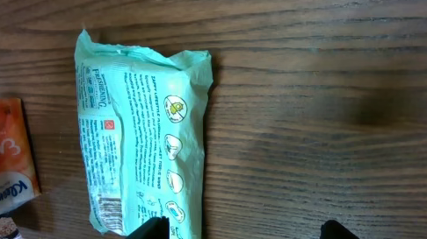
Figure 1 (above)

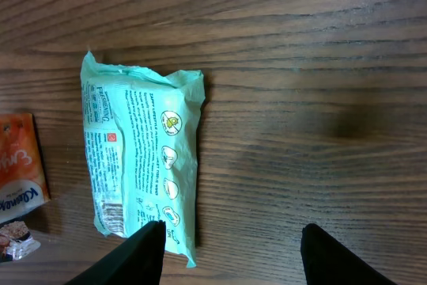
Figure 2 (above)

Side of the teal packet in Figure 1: left.
